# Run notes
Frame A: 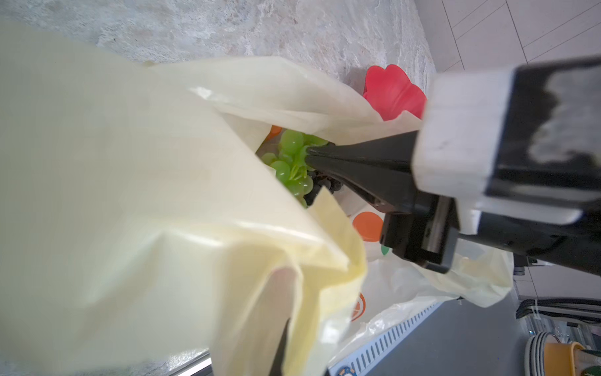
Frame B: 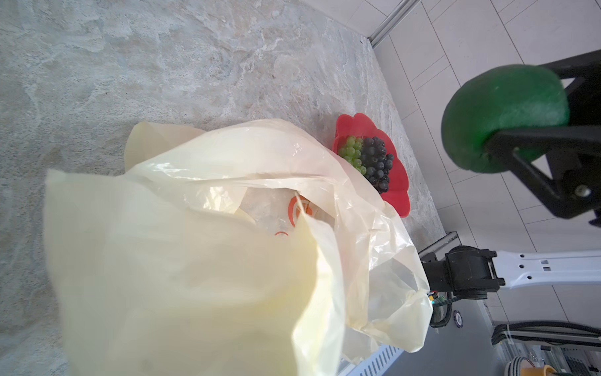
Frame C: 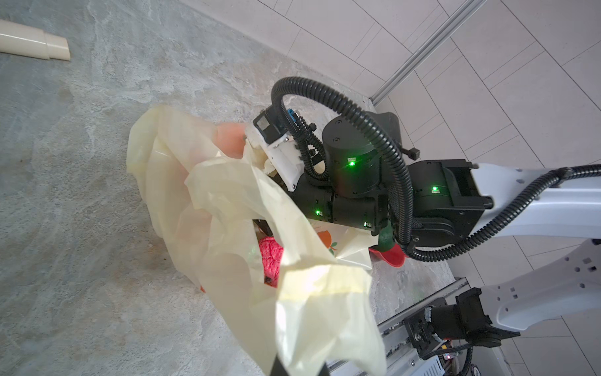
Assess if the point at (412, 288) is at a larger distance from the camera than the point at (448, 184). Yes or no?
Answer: Yes
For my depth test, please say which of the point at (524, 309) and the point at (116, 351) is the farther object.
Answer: point at (524, 309)
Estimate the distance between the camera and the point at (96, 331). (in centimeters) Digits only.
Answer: 20.5
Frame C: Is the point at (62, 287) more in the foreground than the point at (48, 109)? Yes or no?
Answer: Yes
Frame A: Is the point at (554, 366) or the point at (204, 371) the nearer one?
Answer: point at (204, 371)
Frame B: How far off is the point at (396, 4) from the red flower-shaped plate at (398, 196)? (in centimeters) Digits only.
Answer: 67.5
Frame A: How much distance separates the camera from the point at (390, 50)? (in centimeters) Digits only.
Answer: 56.4
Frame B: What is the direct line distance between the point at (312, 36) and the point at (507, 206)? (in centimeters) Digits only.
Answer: 70.5
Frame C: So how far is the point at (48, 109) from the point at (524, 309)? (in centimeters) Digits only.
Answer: 71.6
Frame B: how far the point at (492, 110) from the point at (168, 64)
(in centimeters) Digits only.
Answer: 39.2
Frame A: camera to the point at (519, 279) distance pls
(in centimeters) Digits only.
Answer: 64.7
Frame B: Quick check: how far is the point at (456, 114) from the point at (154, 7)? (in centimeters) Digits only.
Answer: 44.4
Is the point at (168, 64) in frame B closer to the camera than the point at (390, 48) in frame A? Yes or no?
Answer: Yes
